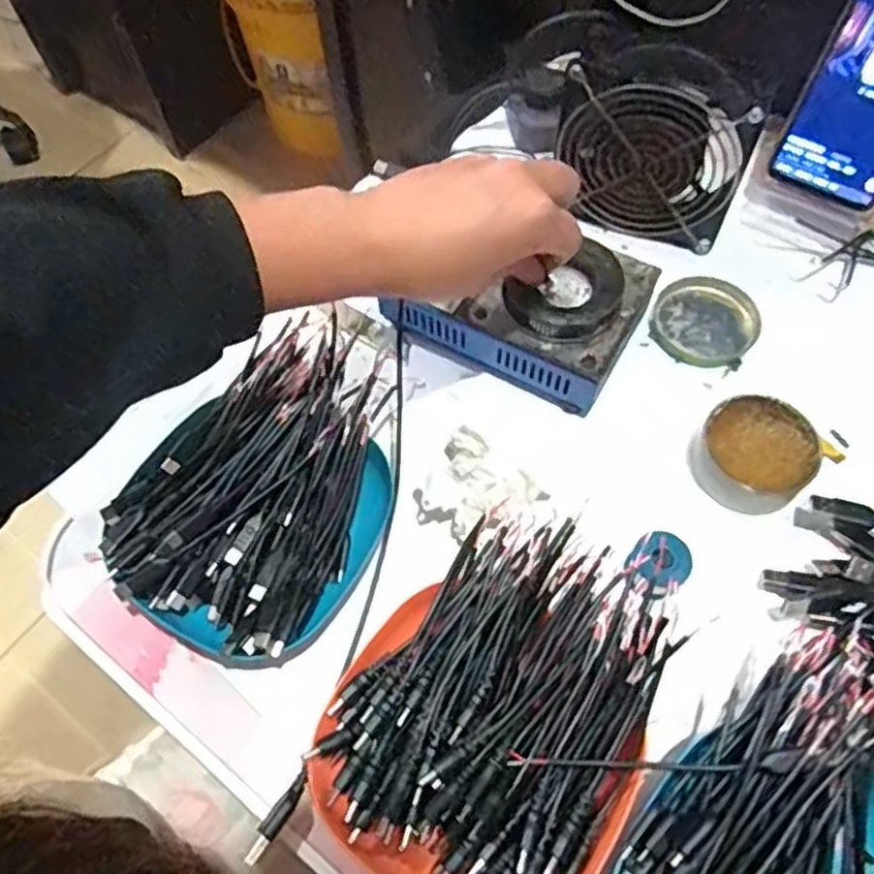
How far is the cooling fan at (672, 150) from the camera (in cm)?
48.8
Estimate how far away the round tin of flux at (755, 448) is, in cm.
43.0
